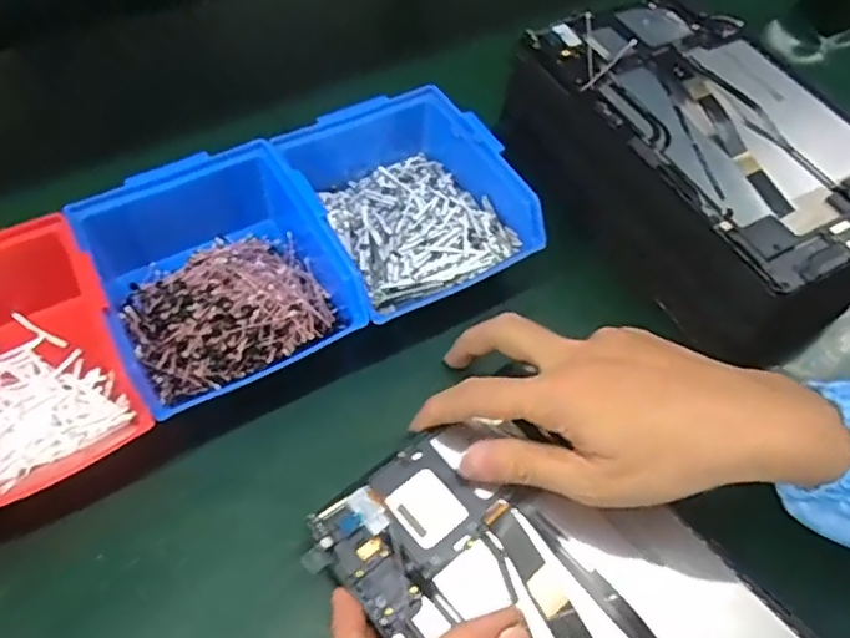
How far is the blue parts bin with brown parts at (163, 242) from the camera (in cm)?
40.4
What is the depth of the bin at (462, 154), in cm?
44.0
